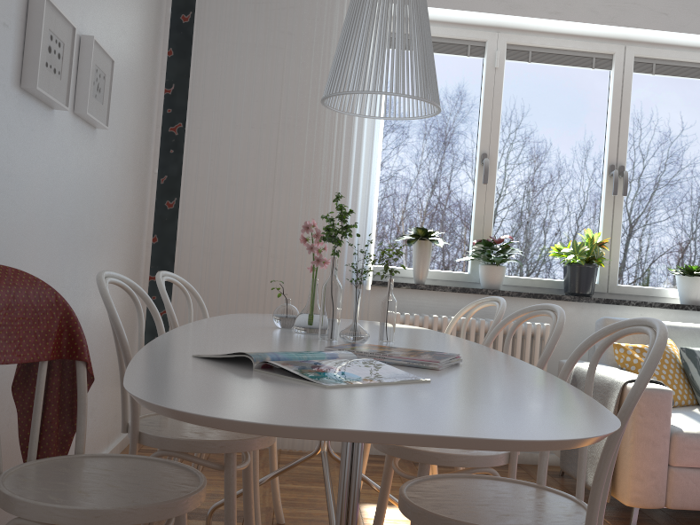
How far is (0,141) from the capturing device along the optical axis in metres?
2.09

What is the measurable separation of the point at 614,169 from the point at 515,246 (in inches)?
28.4

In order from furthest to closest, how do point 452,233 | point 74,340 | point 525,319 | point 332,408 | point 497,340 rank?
point 452,233 > point 497,340 > point 525,319 > point 74,340 > point 332,408

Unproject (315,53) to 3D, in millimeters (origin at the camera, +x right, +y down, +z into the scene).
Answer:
(-183, -1104, 4157)

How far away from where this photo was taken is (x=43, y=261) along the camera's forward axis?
8.26ft

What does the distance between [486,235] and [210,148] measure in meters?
1.63

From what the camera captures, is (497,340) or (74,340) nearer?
(74,340)

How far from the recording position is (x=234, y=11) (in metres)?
4.14

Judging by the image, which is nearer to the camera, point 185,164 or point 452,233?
point 185,164

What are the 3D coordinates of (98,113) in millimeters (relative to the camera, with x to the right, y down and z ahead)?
(-917, -543, 2877)

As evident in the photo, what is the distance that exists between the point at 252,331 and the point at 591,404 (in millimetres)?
1190

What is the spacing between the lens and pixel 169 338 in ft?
6.28

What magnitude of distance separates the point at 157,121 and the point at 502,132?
6.40 ft

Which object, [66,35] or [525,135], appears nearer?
[66,35]

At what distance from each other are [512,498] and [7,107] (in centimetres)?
163

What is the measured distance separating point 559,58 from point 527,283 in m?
1.32

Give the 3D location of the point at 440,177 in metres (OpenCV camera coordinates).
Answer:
(0.52, -0.49, 4.55)

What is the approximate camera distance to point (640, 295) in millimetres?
4588

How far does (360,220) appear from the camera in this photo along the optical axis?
4.17 meters

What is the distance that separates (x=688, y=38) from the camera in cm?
446

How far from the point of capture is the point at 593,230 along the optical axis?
181 inches

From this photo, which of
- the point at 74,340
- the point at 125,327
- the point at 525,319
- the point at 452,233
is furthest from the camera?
the point at 452,233

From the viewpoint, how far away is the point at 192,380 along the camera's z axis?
127 centimetres
